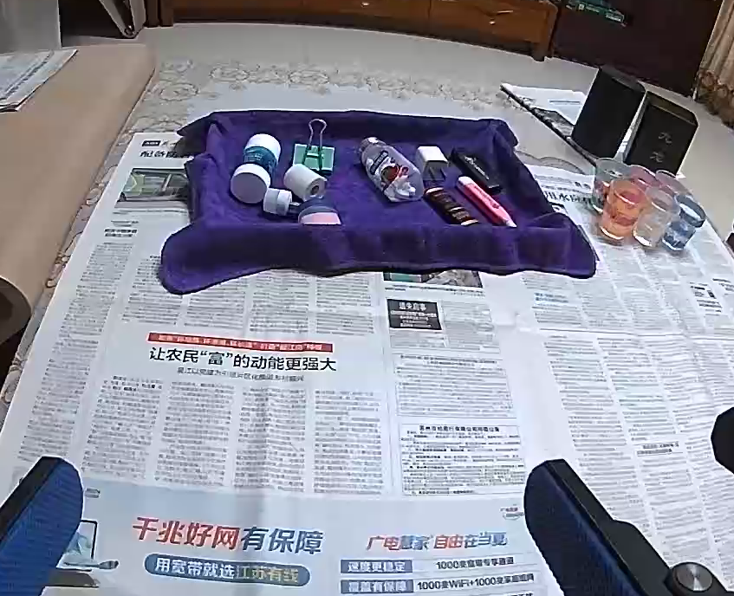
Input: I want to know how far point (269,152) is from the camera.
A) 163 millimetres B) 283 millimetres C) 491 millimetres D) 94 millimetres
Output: C) 491 millimetres
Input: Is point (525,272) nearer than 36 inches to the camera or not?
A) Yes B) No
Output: A) Yes
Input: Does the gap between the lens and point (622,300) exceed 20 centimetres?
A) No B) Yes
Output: B) Yes
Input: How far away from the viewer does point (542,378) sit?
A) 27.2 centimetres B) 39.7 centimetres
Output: B) 39.7 centimetres
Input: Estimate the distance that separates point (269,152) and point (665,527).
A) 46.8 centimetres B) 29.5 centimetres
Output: A) 46.8 centimetres
